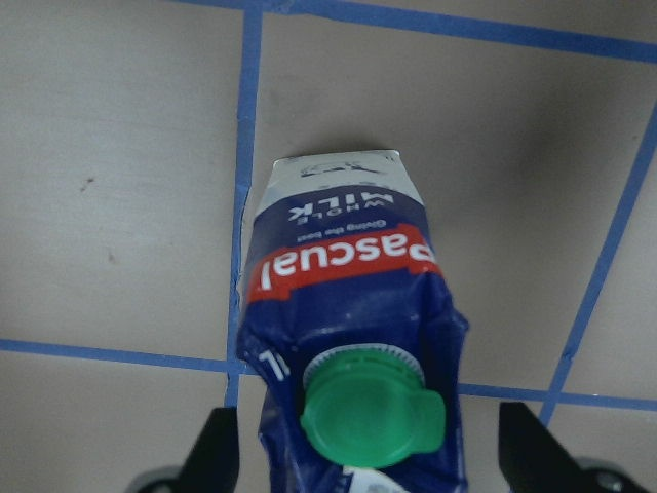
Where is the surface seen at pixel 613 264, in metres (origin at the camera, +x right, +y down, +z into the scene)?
(0.184, 0.012, 0.310)

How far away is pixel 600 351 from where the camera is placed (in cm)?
33.8

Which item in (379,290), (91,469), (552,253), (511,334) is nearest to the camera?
(379,290)

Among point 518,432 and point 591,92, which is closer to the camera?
point 518,432

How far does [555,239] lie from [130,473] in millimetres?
368

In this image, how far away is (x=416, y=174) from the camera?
286 mm

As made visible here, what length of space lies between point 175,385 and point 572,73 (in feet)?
1.08

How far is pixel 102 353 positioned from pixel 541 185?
12.38 inches

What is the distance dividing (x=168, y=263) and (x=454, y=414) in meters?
0.24

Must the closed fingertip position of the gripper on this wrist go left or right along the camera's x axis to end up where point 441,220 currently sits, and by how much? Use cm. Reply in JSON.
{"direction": "right", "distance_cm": 5.8}

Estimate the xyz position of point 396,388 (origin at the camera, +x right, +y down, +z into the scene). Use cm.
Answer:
(1.6, 3.4, 11.4)

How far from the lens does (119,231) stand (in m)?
0.30

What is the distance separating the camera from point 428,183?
11.34 inches

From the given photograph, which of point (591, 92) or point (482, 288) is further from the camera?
point (482, 288)

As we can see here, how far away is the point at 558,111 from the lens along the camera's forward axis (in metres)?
0.27

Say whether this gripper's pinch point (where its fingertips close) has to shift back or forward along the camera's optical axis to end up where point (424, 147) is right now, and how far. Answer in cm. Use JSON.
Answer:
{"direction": "forward", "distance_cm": 11.9}

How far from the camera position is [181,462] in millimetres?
381

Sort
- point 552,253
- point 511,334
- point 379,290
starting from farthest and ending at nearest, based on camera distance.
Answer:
point 511,334
point 552,253
point 379,290

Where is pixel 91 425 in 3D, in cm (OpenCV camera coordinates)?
(-18.3, 13.7, 36.5)

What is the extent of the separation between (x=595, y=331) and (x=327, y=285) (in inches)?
11.05

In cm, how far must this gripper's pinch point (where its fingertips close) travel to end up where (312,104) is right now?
17.7

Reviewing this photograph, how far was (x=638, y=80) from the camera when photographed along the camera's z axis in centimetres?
26.4

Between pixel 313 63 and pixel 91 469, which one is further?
pixel 91 469

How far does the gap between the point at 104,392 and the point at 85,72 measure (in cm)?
22.5

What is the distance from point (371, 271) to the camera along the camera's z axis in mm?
125

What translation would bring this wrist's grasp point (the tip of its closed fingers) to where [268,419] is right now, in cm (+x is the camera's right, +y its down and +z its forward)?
(-3.3, 0.2, 0.3)

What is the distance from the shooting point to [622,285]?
316 mm
